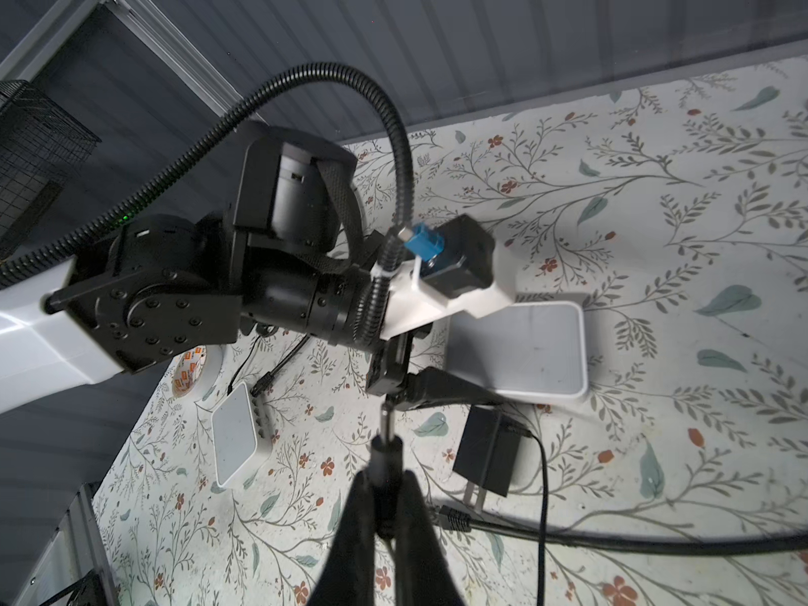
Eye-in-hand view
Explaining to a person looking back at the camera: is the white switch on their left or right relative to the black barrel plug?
left
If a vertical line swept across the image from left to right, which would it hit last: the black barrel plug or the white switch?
the white switch
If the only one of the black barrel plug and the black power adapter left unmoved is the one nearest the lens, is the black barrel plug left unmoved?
yes
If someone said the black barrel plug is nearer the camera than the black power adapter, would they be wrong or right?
right
